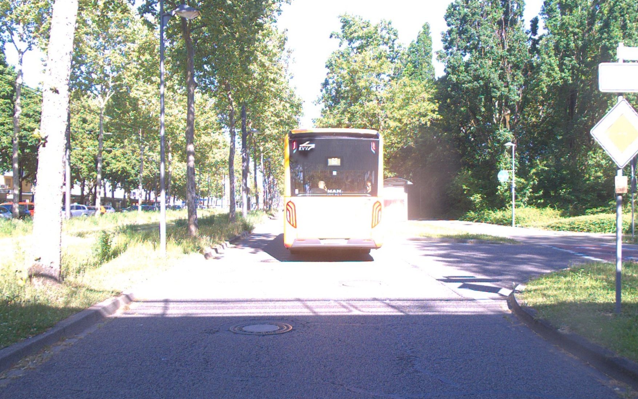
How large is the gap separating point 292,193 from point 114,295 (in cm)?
639

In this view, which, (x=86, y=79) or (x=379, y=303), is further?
(x=86, y=79)

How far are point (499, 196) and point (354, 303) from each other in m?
35.0

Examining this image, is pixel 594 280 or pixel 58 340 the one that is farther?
pixel 594 280

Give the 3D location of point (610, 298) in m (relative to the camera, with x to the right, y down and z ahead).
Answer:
(3.96, 1.28, 7.91)

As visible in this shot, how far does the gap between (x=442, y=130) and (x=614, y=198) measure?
1550 centimetres

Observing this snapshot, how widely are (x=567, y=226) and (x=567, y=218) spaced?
2.24ft

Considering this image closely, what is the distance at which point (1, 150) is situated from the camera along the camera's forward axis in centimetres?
5351

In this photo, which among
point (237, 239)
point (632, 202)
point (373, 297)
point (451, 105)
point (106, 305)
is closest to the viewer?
point (106, 305)

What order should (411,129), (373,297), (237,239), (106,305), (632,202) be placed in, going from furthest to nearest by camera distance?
1. (411,129)
2. (632,202)
3. (237,239)
4. (373,297)
5. (106,305)

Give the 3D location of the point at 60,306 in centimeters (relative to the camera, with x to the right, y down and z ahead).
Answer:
(-336, 133, 771)

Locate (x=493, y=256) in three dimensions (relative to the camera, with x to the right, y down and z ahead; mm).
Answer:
(4735, 1480, 15861)

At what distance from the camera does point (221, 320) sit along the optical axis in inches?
305

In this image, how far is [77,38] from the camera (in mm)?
9098

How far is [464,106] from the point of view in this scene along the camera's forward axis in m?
39.6

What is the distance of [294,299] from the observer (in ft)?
30.6

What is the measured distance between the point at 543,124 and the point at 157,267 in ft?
132

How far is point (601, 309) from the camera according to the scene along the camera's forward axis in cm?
734

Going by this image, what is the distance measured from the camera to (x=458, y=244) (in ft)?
68.4

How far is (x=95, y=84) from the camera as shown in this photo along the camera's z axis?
4455 cm

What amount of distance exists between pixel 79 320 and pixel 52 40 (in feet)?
13.5

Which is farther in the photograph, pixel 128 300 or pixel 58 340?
pixel 128 300

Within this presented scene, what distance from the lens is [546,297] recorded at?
328 inches
